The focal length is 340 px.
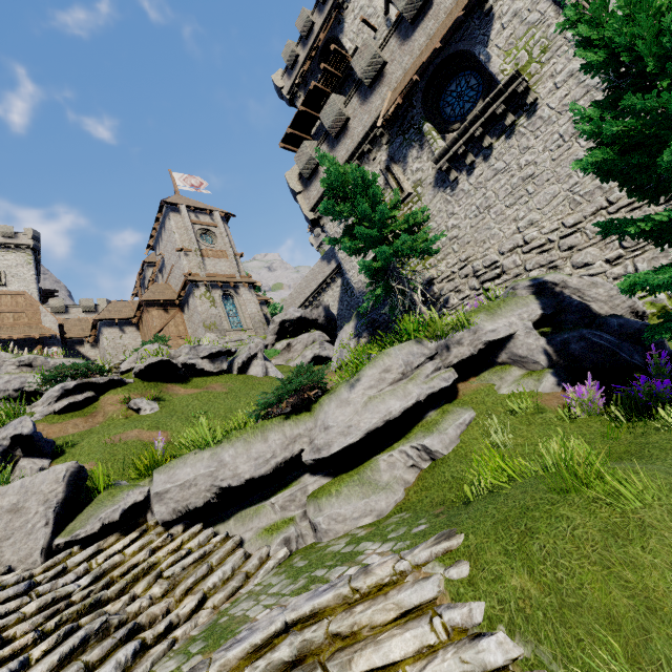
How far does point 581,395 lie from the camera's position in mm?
5914

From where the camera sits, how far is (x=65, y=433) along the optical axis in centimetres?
1154

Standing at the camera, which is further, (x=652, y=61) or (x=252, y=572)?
(x=252, y=572)

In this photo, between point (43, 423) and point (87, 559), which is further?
point (43, 423)

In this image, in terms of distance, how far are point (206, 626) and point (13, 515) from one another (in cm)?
517

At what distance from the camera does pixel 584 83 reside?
11.5 m

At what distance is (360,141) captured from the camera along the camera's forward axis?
59.4 feet

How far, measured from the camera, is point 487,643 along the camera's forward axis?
9.13ft

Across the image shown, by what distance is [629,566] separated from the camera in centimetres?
266

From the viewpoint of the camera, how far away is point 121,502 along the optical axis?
6867 millimetres

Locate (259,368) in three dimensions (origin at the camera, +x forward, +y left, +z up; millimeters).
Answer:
(19031, 4312, -1814)

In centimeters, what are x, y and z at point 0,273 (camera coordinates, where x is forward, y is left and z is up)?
(4391, 4384, 816)

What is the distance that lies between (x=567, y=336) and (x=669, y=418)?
339 centimetres

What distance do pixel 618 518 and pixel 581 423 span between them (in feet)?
11.0

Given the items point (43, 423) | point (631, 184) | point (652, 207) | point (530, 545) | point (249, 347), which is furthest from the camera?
point (249, 347)

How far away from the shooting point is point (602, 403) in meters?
5.89

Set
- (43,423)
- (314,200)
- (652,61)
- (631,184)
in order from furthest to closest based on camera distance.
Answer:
(314,200) → (43,423) → (631,184) → (652,61)

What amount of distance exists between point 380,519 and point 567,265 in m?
10.9

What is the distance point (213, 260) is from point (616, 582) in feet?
111

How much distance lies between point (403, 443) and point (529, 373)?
358 centimetres

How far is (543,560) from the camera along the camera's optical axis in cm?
295

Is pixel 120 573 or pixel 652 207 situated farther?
pixel 652 207

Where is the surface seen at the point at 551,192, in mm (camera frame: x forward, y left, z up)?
(12391, -7957, 5285)
